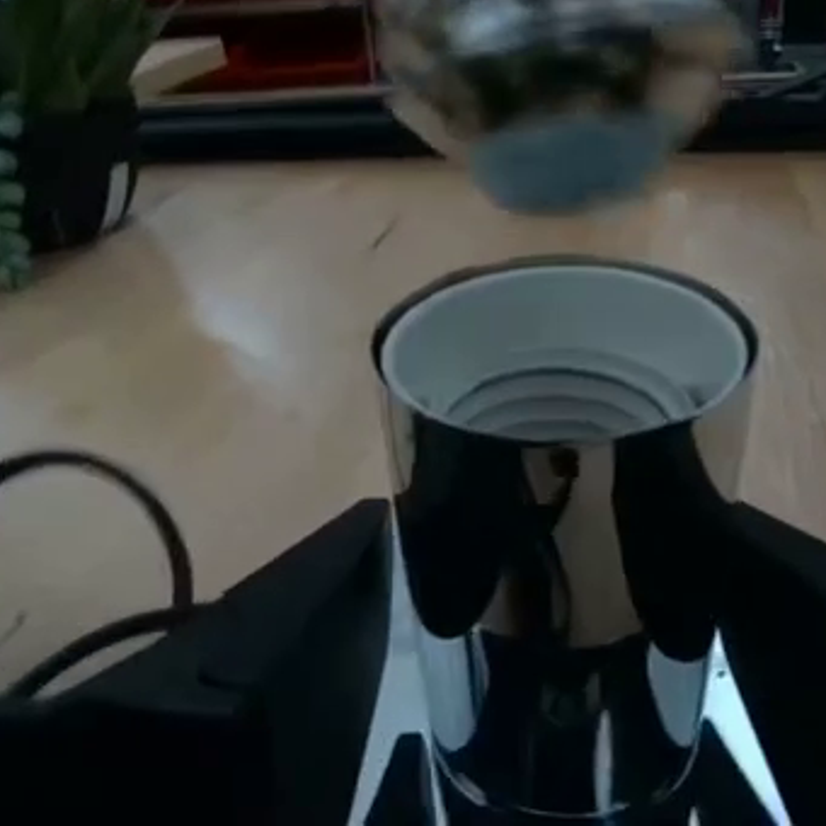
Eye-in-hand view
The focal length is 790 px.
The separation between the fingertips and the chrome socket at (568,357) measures 3cm.
